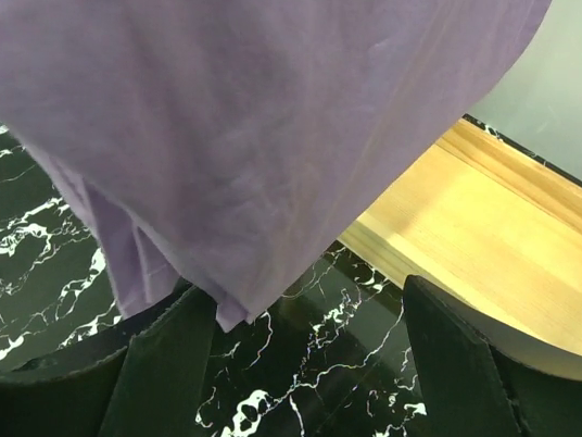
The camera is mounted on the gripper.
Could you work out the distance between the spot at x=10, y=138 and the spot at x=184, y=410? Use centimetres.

54.8cm

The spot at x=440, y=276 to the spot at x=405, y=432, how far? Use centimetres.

14.2cm

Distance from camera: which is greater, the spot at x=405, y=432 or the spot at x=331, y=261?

the spot at x=331, y=261

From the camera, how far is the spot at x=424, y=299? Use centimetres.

12.1cm

